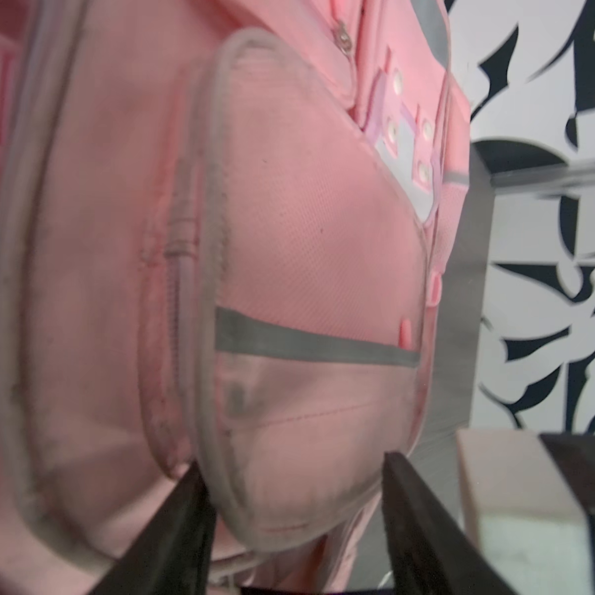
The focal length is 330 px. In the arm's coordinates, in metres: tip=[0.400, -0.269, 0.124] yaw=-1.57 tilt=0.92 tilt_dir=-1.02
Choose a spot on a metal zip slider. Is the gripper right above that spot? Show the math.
Metal zip slider: at (342, 40)
Going straight down, the gripper lands at: (220, 439)
Offset right in the image ~ 0.069 m
Offset up in the image ~ 0.158 m
Image right, in the arm's axes = (cos(yaw), sin(yaw)) = (cos(-1.57), sin(-1.57)) = (0.001, -1.000)
Image up, in the arm's axes = (-sin(yaw), cos(yaw)) = (1.000, 0.001)
Move = offset right * image right + offset up * image up = 0.069 * (0.001, -1.000) + 0.158 * (1.000, 0.001) = (0.158, -0.069) m
Target = tip + move = (0.400, -0.269) + (0.158, -0.069) = (0.558, -0.338) m
Distance to move = sqrt(0.158**2 + (-0.069)**2) = 0.172 m
Lined up (within 0.02 m)? 0.172 >= 0.02, so no
